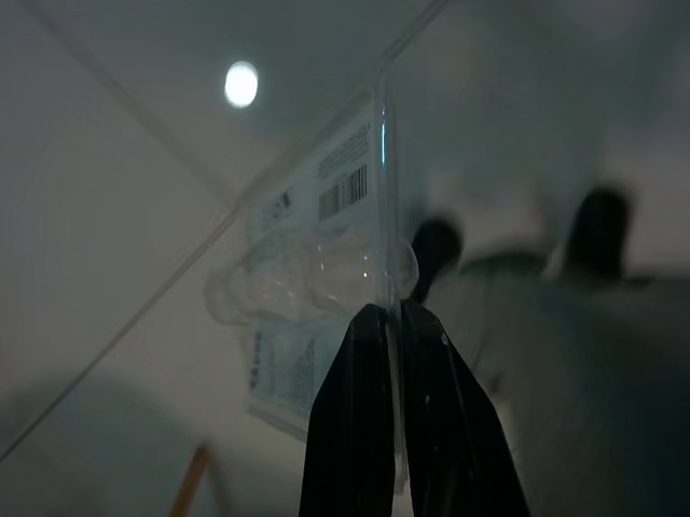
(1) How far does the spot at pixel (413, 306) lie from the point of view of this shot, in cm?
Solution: Approximately 9.8 cm.
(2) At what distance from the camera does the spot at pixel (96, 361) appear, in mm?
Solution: 803 mm from the camera.
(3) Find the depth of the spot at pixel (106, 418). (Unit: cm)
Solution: 83.0 cm from the camera.
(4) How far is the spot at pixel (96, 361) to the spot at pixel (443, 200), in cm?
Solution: I'd say 67.9 cm.
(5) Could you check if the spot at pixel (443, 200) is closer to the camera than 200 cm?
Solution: yes
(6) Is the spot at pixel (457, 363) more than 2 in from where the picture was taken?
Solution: yes
